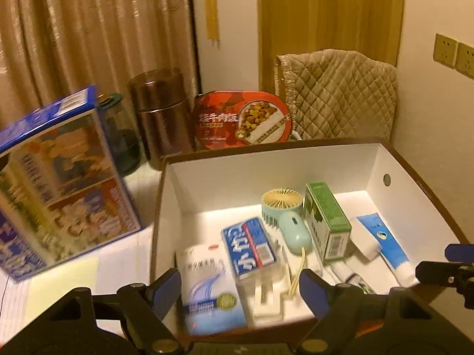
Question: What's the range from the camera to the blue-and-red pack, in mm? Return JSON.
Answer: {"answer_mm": 294}

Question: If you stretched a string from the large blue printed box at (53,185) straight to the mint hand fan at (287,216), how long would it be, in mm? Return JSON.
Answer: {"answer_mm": 314}

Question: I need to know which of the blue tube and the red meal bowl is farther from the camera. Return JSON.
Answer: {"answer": "red meal bowl"}

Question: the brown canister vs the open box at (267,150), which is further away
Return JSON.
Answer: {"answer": "brown canister"}

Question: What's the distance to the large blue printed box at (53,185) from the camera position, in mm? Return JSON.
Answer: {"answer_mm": 263}

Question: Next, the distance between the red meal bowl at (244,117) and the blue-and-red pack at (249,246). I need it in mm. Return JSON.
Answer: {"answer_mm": 308}

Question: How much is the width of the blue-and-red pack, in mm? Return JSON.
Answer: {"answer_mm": 49}

